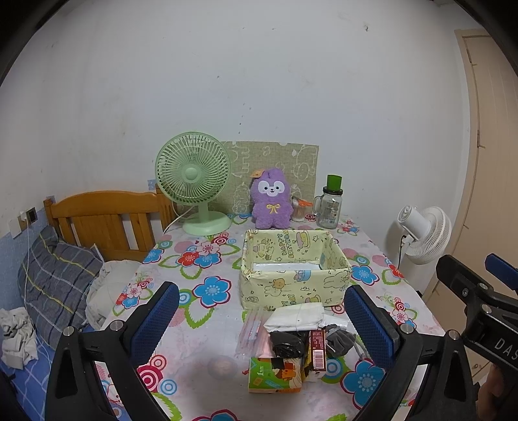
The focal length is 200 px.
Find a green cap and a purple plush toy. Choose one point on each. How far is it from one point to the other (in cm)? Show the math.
Green cap: pixel (333, 180), depth ≈ 62.5 cm
Purple plush toy: pixel (272, 209), depth ≈ 65.3 cm
Difference across the image ≈ 22.8 cm
Depth difference = 65.3 − 62.5 = 2.8 cm
Total distance = √(difference across the image² + depth difference²) = √(22.8² + 2.8²) = 23.0 cm
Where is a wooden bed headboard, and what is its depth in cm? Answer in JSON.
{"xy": [96, 214], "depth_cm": 71.3}
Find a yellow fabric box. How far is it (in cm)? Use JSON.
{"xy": [272, 290], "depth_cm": 32.6}
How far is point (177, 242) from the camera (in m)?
0.578
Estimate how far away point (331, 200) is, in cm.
64.8
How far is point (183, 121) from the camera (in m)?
0.627
